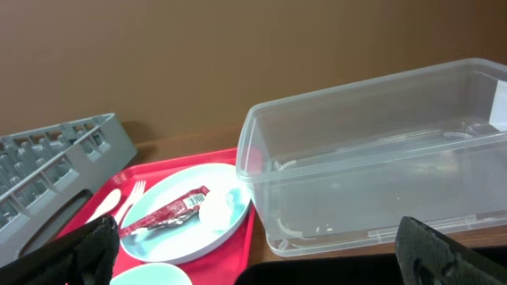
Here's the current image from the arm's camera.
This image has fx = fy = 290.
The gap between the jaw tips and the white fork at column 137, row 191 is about 44 centimeters.
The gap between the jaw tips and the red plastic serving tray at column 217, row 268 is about 25 centimeters.
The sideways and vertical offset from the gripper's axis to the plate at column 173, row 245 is 10 centimeters left and 21 centimeters down.
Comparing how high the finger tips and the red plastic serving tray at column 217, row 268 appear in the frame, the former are higher.
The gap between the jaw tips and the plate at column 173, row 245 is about 30 centimeters.
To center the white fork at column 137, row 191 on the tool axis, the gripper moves 20 centimeters left and 23 centimeters down.
